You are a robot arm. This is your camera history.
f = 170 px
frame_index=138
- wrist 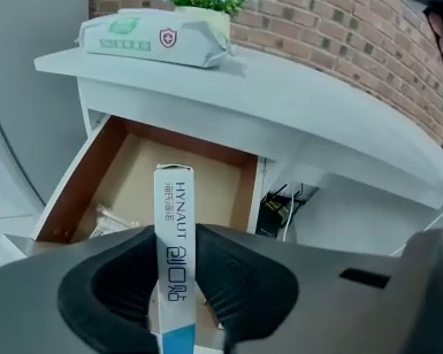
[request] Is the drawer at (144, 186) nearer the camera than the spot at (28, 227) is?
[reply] Yep.
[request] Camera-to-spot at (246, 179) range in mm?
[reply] 333
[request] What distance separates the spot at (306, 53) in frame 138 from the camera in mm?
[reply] 564
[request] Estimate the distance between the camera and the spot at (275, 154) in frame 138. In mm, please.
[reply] 240
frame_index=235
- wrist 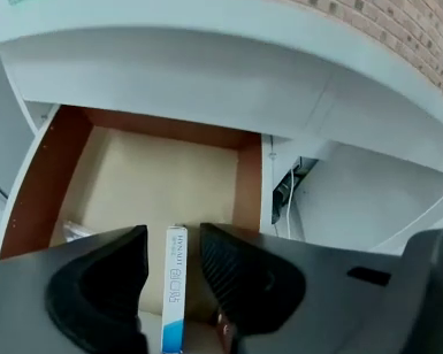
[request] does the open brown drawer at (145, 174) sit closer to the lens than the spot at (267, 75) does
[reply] Nope.
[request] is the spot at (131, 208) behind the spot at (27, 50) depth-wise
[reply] Yep.
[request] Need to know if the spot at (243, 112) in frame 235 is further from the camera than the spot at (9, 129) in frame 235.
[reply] Nope.
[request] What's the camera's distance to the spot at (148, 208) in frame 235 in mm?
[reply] 254
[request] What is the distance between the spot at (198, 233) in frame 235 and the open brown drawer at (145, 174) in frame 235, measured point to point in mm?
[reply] 125
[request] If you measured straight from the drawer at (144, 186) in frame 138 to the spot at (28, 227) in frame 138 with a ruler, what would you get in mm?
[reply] 762
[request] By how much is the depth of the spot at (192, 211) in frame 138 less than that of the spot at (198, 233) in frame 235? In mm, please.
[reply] 166
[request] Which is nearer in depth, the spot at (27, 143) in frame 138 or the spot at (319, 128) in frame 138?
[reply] spot at (319, 128) in frame 138
